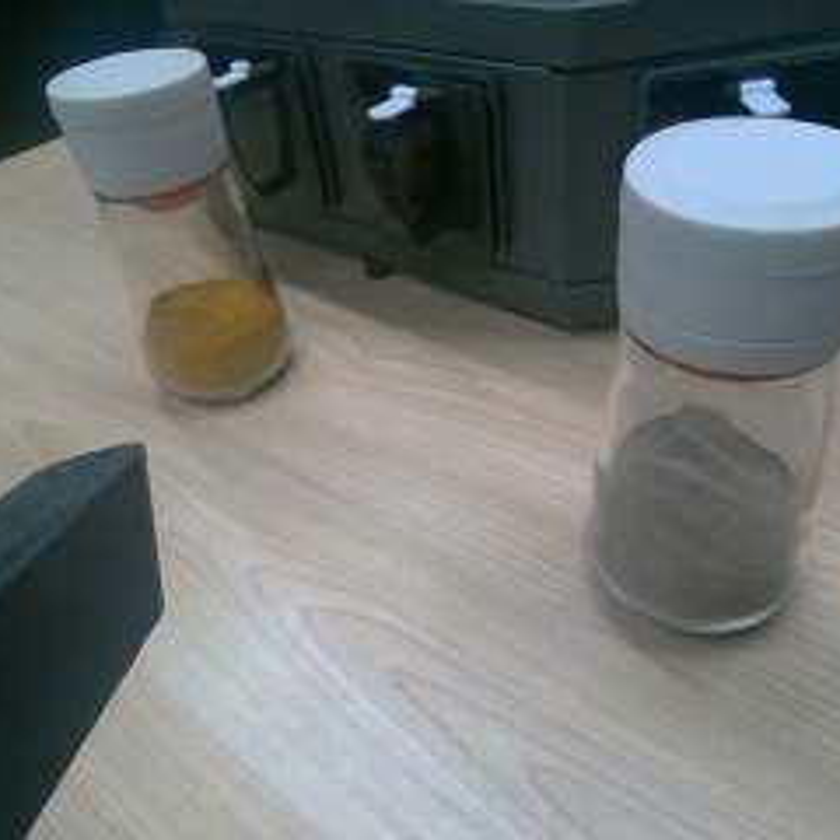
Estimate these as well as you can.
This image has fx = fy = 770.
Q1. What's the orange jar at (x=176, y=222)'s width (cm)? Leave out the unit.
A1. 5.3

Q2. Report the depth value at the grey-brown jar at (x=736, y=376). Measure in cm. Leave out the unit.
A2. 17.0

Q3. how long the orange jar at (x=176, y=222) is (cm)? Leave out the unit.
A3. 14.3

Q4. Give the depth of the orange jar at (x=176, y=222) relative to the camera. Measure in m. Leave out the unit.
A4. 0.293

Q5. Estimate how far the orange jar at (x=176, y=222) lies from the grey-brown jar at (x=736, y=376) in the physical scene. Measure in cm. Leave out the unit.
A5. 21.9

